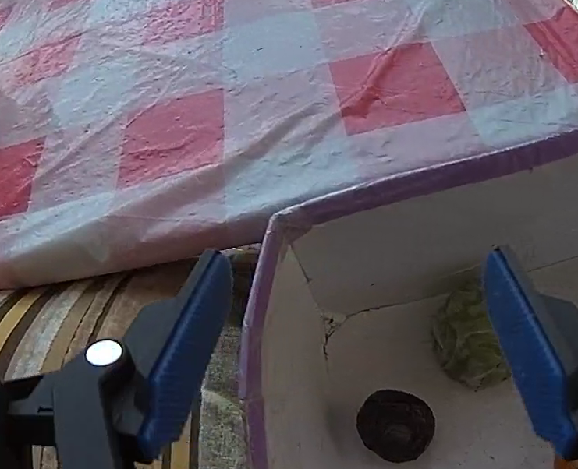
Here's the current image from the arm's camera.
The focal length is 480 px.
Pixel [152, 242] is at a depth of 20.3 centimeters.
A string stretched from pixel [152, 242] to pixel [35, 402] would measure 13.1 centimeters.
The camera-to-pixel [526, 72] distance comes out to 20.6 centimeters.
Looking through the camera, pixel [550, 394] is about 7.2 centimeters away.
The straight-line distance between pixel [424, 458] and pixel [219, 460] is 11.9 centimeters.
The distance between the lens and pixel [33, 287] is 22.1 centimeters.
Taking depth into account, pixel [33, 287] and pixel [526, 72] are 27.1 centimeters apart.
